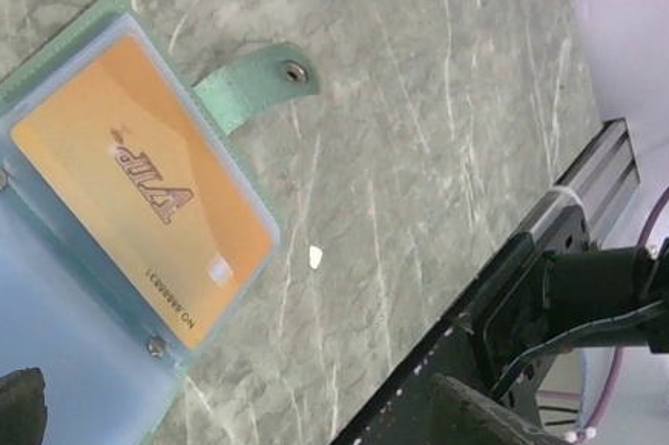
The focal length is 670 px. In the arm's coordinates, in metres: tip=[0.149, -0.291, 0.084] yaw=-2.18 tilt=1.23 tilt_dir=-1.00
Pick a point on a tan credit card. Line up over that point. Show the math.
Tan credit card: pixel (120, 151)
Going straight down, the gripper lands at: (85, 392)
Error right in the image ~ 0.001 m
Error up in the image ~ 0.072 m
Image right, in the arm's axes = (cos(yaw), sin(yaw)) = (cos(-2.18), sin(-2.18)) = (-0.572, -0.820)
Image up, in the arm's axes = (-sin(yaw), cos(yaw)) = (0.820, -0.572)
Move = error right * image right + error up * image up = 0.001 * (-0.572, -0.820) + 0.072 * (0.820, -0.572) = (0.058, -0.042) m
Goal = tip + move = (0.149, -0.291) + (0.058, -0.042) = (0.207, -0.333) m
Distance to move = sqrt(0.058**2 + (-0.042)**2) = 0.072 m
Already lined up (within 0.02 m)? 0.072 >= 0.02, so no
